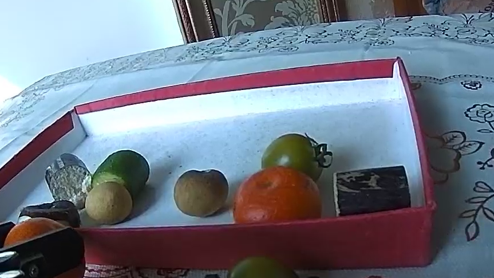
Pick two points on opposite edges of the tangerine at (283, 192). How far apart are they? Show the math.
True span ≈ 4.0 cm
Edge pixels: (235, 196), (318, 190)
Span in the image = √((318 − 235)² + (196 − 190)²) = 83 px
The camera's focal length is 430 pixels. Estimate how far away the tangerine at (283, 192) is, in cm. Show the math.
Depth = focal length × true span ÷ span in the image = 430 × 4.0 ÷ 83 = 20.7 cm
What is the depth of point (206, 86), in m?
0.360
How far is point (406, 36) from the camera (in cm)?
47.0
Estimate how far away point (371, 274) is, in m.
0.184
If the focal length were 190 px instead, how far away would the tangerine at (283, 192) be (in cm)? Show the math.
Depth = focal length × true span ÷ span in the image = 190 × 4.0 ÷ 83 = 9.2 cm
